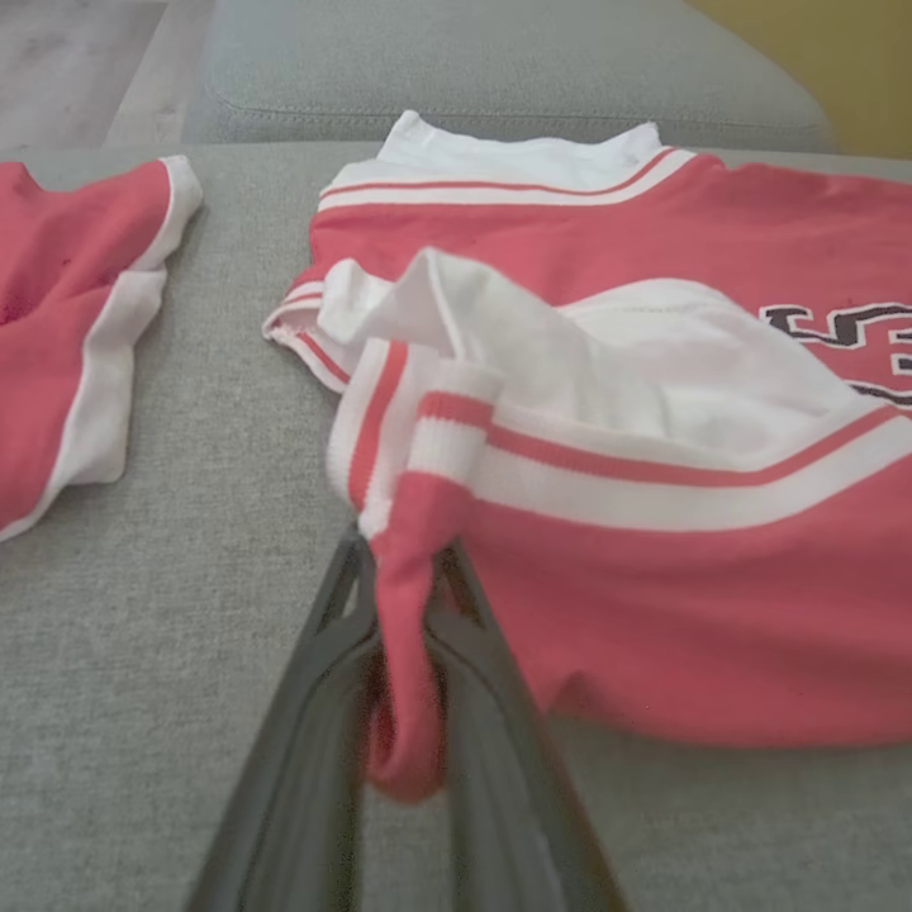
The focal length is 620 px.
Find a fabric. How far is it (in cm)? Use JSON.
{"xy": [513, 67], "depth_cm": 47.3}
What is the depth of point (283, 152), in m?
0.30
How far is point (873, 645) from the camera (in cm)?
11.9
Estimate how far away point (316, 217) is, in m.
0.23
